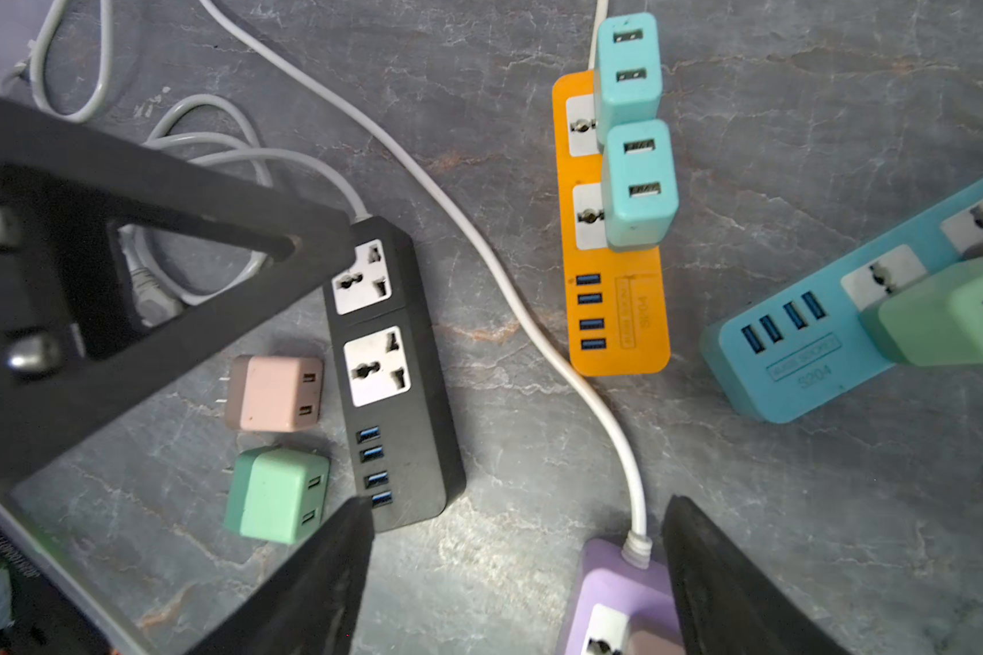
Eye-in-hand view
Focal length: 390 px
<question>Horizontal and vertical move so the jaws point at the purple strip at (x=615, y=587)? Use a full sentence.</question>
<answer>Lining the jaws up with the purple strip at (x=615, y=587) requires a translation of 0.047 m right and 0.103 m down.</answer>
<question>What 3D move, in the hand's own frame, puts the fingertips on the green plug at (x=968, y=312)? Use a full sentence.</question>
<answer>The arm brings its fingertips to the green plug at (x=968, y=312) by translating the gripper 0.156 m right, 0.024 m up and 0.053 m forward.</answer>
<question>For this image, determine the depth of the purple strip at (x=615, y=587). Use a full sentence.</question>
<answer>From where the picture was taken, the purple strip at (x=615, y=587) is about 0.177 m away.</answer>
<question>What's the forward offset of the blue strip at (x=824, y=348) from the fingertips along the tool axis? Use a full sentence.</question>
<answer>Moving straight along its axis, the tool tip reaches the level of the blue strip at (x=824, y=348) after 0.086 m.</answer>
<question>Tell me the sideways distance I'd have to cover to line up with the blue strip at (x=824, y=348). Use a full sentence.</question>
<answer>The side offset from the fingertips to the blue strip at (x=824, y=348) works out to 0.144 m right.</answer>
